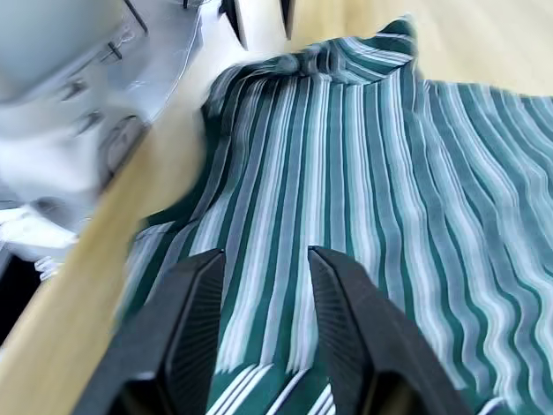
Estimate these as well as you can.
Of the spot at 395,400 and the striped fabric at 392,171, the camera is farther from the striped fabric at 392,171.
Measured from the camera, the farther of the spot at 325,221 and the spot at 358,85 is the spot at 358,85.
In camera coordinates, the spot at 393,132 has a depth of 258 mm.
